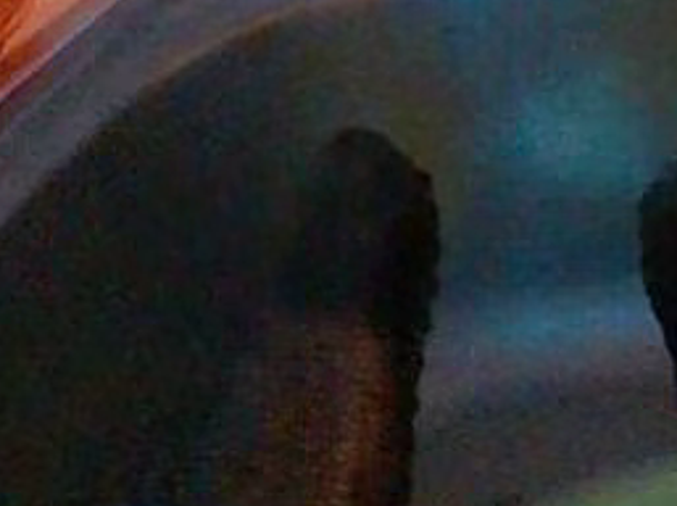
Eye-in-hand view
How far away does the spot at pixel (127, 201) sit from the point where this was shot?
Answer:
331 mm
How far does the spot at pixel (362, 338) lie from the point of view of this shot?
Answer:
71 mm
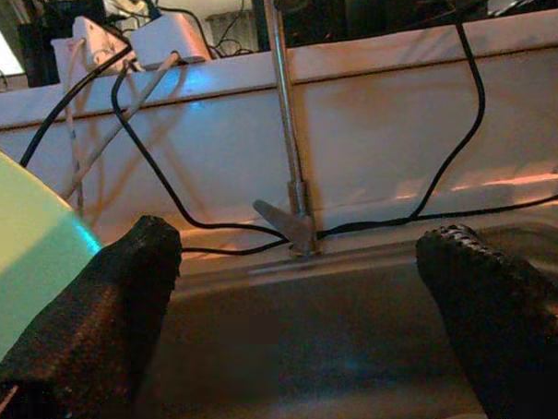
How far away does the spot at pixel (102, 407) sit from the point where this was shot?
Answer:
61 mm
How far does the spot at pixel (329, 228) lie from the point of view of this shot?
Answer:
500 mm
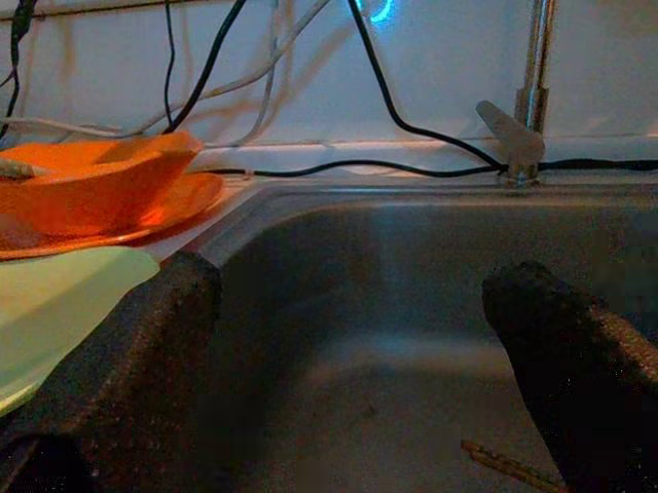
How far away does the spot at pixel (227, 212) sit from the point where this was shot?
Answer:
386 mm
How far does the spot at pixel (631, 377) lie from the point of view of this shot?
Answer:
62 mm
